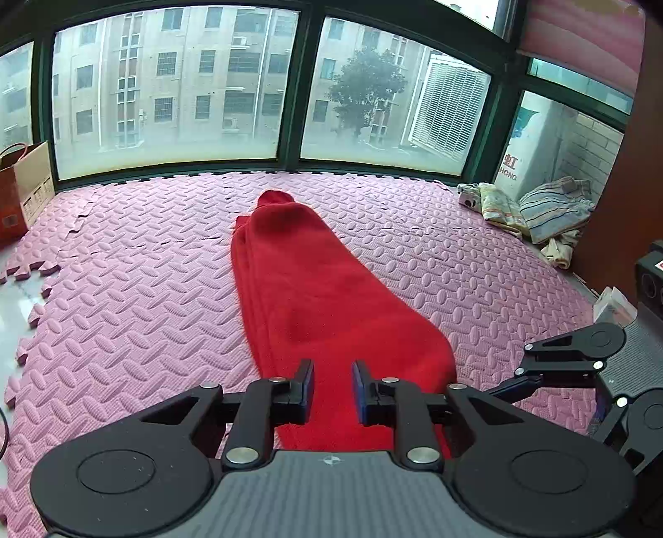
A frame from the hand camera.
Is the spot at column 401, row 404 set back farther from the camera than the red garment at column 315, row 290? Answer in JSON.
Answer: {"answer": false}
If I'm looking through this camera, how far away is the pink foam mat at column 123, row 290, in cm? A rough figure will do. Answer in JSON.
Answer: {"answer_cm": 30}
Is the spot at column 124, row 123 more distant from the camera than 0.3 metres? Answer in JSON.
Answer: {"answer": true}
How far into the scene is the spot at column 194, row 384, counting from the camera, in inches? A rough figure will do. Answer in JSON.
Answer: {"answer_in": 9}
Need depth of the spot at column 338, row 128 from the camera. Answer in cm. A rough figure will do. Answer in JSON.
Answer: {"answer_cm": 74}
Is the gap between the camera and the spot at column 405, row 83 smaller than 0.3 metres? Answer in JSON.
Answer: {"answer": false}
